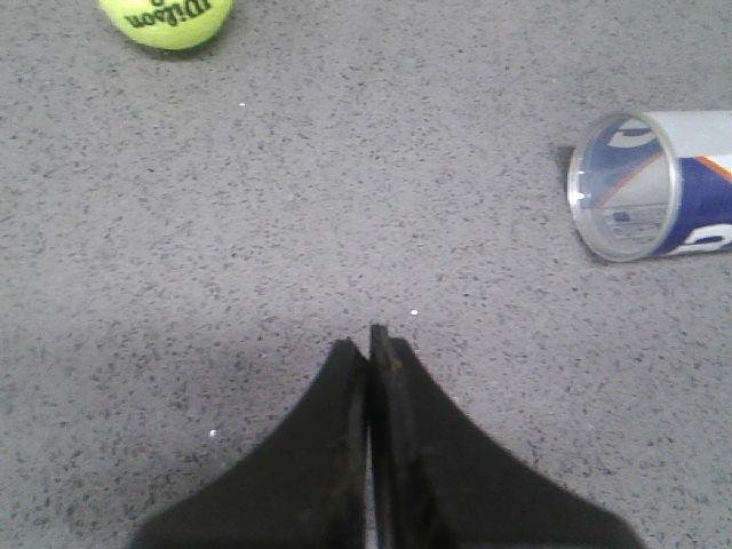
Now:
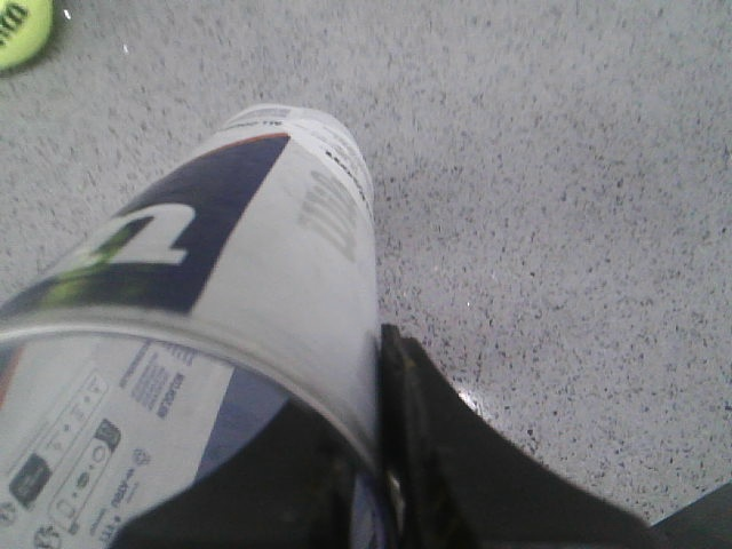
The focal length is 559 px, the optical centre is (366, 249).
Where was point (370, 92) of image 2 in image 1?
[477, 193]
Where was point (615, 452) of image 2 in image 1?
out of view
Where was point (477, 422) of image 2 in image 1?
on the gripper
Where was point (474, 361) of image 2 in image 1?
hidden
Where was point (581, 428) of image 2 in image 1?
out of view
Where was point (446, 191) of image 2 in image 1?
[526, 310]
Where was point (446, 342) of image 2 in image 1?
hidden
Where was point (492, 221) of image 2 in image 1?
[565, 356]
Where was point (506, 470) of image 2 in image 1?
on the gripper
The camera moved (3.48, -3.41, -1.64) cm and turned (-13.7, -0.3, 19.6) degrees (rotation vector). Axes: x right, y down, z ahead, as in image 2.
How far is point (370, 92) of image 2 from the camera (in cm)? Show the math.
In image 1: (477, 193)
Lens distortion: small
With the camera's turn undone = (477, 193) rotated by (13.7, 0.3, -19.6) degrees = (437, 17)
Disparity in y = 17 - 92 = -75 px
Pixels from centre = 17 - 249 = -232 px
Depth = (focal length * move down - pixels from centre * move ahead) / disparity = (559 * (-3.41) - (-232) * (-1.64)) / (-75) = (-1906.19 - 380.48) / (-75) = -2286.67 / (-75) = 30.5 cm
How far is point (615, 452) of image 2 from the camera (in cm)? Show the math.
In image 1: out of view, so can't triangulate
Depth by eye ~ 27.5 cm
